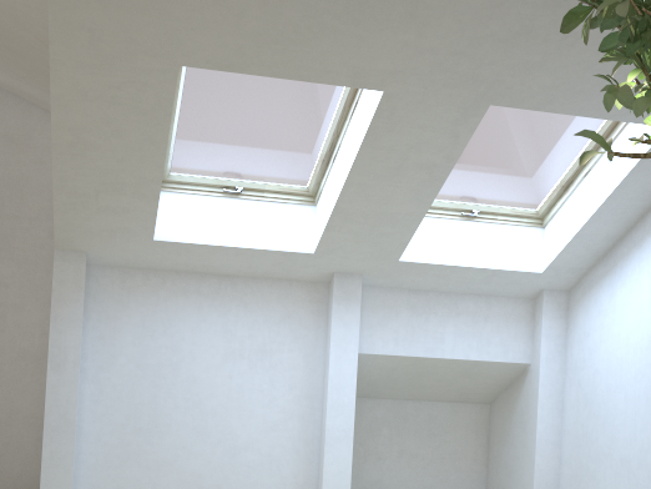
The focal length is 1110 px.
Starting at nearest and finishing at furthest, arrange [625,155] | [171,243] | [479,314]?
1. [625,155]
2. [171,243]
3. [479,314]

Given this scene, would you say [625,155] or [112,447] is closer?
[625,155]

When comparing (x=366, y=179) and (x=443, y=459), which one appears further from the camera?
(x=443, y=459)

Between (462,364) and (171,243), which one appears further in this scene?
(462,364)

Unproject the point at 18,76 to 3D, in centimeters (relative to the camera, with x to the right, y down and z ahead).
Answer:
(-205, -111, 776)

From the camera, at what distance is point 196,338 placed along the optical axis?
763 cm

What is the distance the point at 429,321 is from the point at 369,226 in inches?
46.0

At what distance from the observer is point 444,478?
28.7 feet

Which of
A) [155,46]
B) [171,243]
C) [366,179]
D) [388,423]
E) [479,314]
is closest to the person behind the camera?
[155,46]

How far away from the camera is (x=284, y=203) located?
24.4ft

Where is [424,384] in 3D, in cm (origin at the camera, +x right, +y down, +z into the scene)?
(76, 108, 844)

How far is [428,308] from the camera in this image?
797cm

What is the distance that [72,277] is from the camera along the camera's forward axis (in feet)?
24.1

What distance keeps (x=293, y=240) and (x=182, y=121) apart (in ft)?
3.79

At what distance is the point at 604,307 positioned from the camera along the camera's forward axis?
746cm

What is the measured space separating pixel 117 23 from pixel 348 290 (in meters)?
2.91

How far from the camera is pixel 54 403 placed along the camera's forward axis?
724cm

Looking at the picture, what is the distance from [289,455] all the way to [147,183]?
223 cm

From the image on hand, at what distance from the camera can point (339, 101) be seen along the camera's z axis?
6589 mm

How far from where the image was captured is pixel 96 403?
745 centimetres

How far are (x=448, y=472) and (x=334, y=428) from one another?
1.59 metres

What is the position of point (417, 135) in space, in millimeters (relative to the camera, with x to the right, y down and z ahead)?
(512, -600, 6216)

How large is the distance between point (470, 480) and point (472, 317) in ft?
5.13
